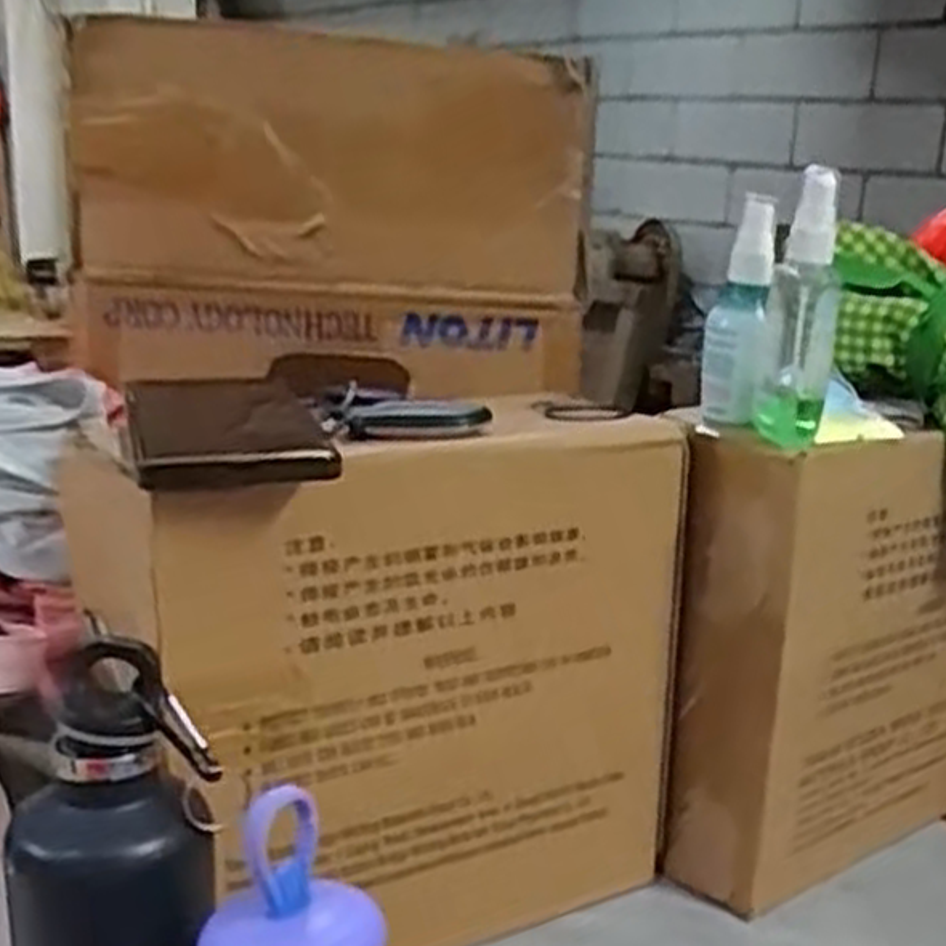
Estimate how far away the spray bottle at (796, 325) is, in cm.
64.1
